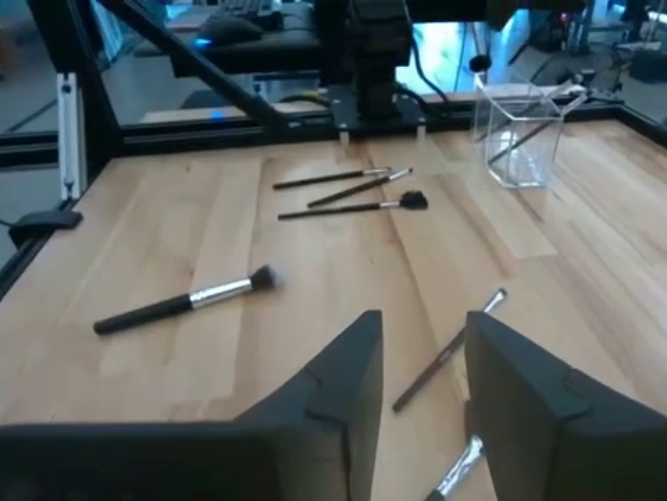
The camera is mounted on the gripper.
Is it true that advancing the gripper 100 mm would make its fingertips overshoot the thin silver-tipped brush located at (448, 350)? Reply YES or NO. NO
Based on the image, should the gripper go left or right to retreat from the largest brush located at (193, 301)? Right
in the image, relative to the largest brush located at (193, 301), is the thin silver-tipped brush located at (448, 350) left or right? Right
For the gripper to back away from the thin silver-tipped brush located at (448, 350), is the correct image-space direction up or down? Up
